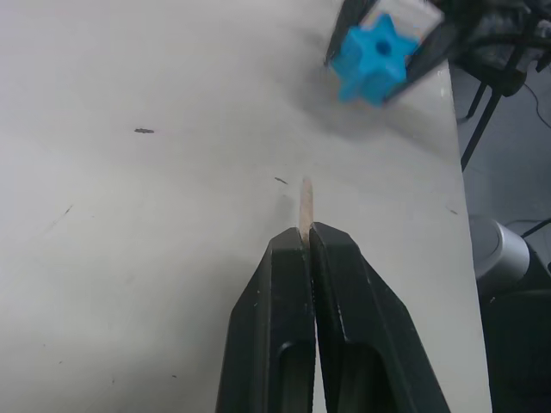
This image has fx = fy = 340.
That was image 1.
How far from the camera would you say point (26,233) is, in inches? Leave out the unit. 4.3
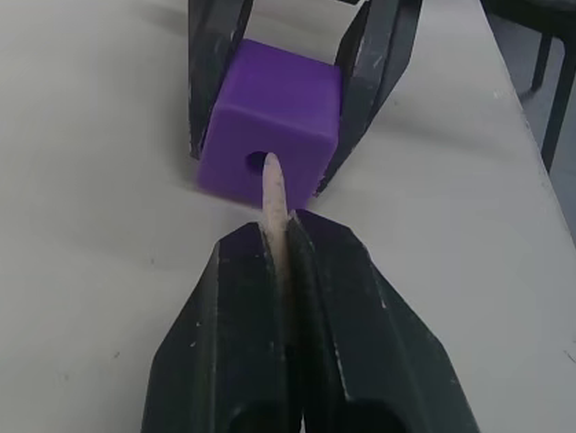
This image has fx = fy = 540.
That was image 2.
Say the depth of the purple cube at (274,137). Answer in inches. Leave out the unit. 4.9
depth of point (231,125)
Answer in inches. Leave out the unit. 4.9
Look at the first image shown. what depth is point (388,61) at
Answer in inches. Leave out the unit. 5.8
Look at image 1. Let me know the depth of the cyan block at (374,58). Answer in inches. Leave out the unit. 5.8
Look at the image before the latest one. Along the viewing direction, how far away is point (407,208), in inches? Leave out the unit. 6.8
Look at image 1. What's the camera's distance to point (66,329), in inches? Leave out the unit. 3.8
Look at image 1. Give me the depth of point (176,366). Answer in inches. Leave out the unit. 4.0
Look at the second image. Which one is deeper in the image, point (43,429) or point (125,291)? point (125,291)
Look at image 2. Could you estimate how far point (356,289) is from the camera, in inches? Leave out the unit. 2.8
